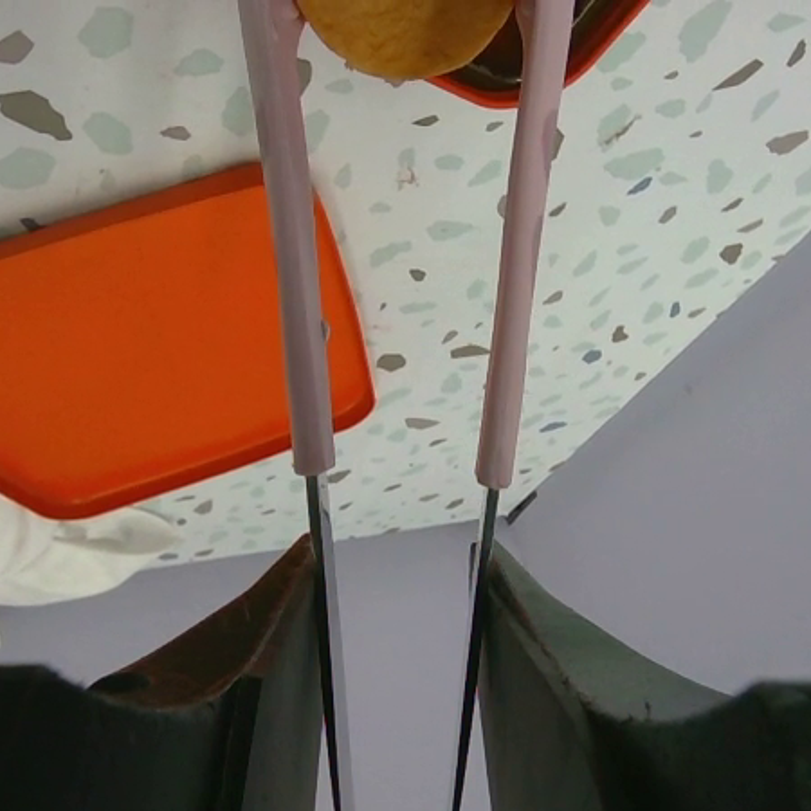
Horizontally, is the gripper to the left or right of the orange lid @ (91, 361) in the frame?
Right.

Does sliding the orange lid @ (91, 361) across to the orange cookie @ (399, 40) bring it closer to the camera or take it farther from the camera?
Closer.

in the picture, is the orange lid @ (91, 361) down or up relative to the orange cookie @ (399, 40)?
Down.

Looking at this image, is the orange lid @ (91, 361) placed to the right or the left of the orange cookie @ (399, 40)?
Left.

